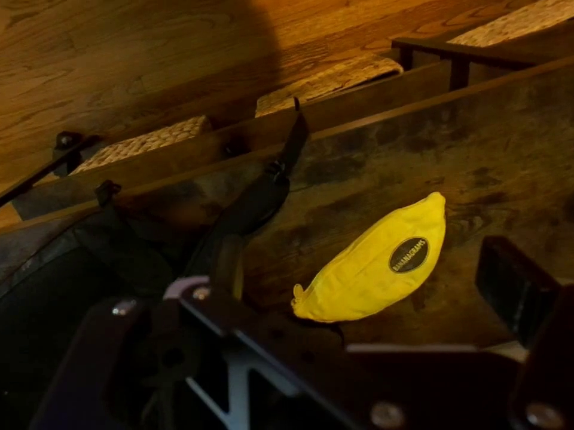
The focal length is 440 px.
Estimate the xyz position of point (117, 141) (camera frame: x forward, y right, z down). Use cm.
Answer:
(125.0, -48.6, -21.0)

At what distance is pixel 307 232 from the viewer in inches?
20.67

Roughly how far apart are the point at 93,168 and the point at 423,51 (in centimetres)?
72.2

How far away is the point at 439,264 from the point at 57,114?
1112 millimetres

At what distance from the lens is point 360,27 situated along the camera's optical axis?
116.0 cm

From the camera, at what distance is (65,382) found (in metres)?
0.082

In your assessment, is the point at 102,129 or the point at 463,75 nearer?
the point at 463,75

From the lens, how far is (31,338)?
470 mm

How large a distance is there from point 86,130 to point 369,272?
1.034m

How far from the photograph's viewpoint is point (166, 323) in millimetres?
111

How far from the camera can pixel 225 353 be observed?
0.097m

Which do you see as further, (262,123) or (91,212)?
(262,123)

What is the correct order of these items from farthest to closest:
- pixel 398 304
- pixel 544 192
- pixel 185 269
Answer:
pixel 398 304
pixel 544 192
pixel 185 269

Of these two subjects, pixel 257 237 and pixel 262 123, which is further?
pixel 262 123

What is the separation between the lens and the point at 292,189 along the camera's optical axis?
502 millimetres

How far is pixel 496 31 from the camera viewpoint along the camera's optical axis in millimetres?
954

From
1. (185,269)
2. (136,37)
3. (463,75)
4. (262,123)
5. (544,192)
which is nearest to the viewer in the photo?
(185,269)

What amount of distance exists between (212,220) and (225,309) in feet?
1.347

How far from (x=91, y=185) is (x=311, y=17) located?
70.2 cm

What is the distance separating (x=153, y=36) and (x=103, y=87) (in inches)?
7.83

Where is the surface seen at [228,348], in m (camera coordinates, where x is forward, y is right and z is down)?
(0.095, -0.013, 0.029)

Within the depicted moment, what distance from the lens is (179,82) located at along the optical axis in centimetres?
119.2

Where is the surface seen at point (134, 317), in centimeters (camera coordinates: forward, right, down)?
(10.2, -3.6, 2.4)
